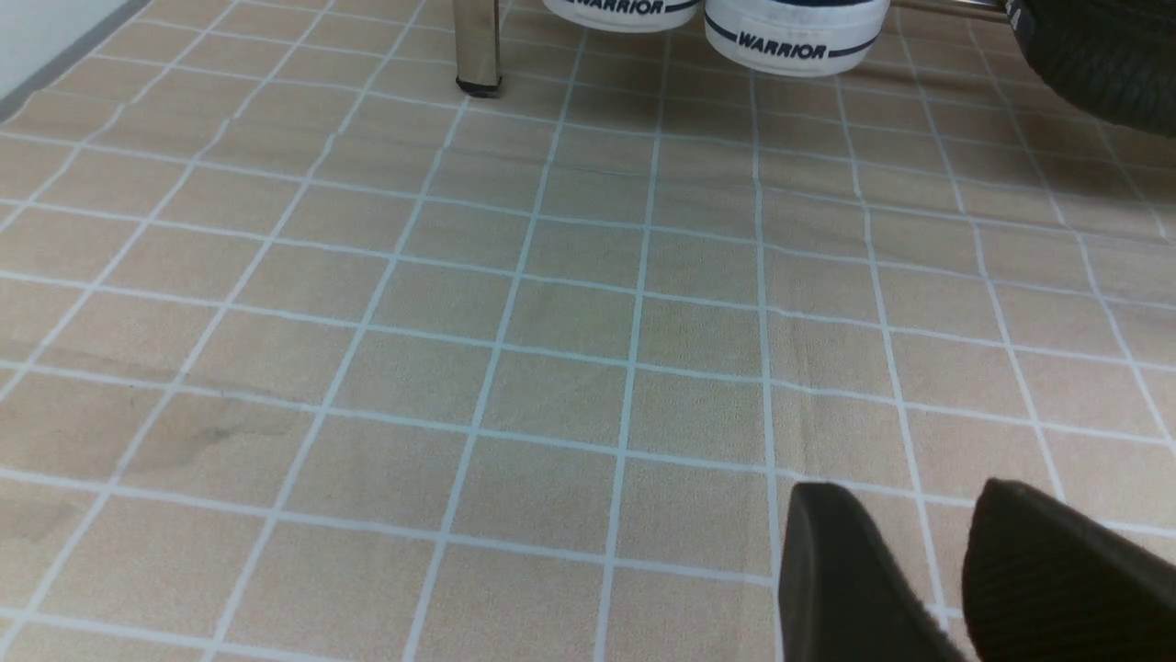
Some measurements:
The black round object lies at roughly 329 mm from the camera.
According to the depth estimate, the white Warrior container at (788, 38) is 287 mm from the camera.
